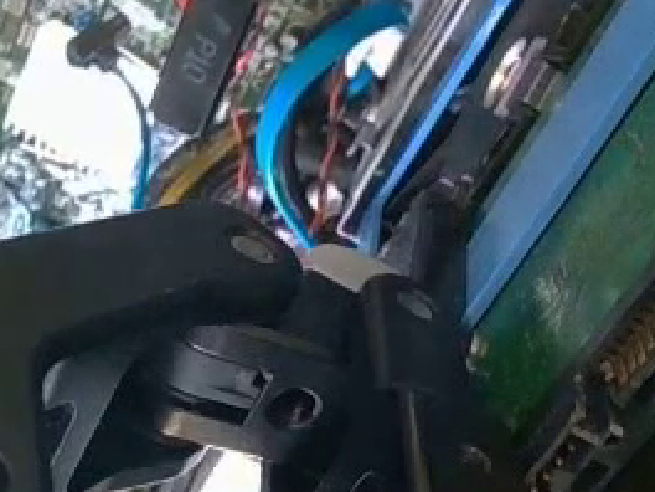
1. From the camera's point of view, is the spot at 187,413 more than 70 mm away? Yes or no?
Yes.
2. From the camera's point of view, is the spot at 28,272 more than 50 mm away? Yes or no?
Yes.
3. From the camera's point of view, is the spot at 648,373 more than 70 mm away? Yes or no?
Yes.
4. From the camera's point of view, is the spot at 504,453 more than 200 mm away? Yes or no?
No.
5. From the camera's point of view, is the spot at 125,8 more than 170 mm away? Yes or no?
Yes.
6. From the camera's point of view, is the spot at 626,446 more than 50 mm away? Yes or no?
Yes.
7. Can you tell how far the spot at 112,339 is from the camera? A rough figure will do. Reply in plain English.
Close to 93 mm.
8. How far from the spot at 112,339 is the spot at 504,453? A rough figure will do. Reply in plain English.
39 mm or so.
